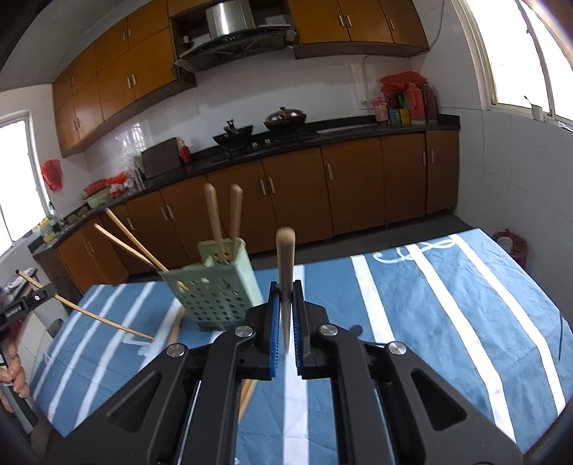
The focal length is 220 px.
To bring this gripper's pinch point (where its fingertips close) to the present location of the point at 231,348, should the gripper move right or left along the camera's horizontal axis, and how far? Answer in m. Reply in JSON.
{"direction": "left", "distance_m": 0.021}

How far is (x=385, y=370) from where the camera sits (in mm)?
61

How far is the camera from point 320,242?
5.532 ft

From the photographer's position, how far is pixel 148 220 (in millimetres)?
1470

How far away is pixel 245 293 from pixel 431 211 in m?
1.759

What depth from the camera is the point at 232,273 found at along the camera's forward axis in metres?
0.278

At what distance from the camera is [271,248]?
5.350 feet

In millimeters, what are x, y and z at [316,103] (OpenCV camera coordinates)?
(251, -1094, 1648)

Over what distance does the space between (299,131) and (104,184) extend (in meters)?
2.008

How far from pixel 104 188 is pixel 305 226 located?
81.47 inches

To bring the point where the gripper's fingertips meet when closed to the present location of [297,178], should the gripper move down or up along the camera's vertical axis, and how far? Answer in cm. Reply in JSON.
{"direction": "up", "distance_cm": 38.2}

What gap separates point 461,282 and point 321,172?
117.2 cm

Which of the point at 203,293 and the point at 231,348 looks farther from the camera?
the point at 203,293

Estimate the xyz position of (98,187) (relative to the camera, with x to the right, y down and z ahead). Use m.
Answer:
(-1.906, -0.449, 1.601)

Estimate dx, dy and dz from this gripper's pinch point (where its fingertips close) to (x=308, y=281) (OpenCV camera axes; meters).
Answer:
(0.041, 0.059, 0.292)

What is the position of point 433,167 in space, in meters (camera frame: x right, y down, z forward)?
(1.097, -0.485, 1.341)

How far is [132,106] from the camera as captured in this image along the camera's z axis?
50.56 inches

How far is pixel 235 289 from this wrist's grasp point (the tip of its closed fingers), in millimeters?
186

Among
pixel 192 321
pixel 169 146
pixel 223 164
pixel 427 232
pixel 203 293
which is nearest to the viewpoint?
pixel 203 293

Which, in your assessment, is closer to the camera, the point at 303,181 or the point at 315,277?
the point at 315,277

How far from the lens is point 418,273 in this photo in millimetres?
365

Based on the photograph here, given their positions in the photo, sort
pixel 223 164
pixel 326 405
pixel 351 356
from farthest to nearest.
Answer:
pixel 223 164, pixel 326 405, pixel 351 356

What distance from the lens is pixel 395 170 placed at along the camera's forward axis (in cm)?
136.8

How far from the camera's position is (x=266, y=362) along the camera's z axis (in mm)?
67

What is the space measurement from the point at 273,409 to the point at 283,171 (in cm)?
130.2

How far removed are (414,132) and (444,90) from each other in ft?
1.977

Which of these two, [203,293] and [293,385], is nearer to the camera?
[293,385]
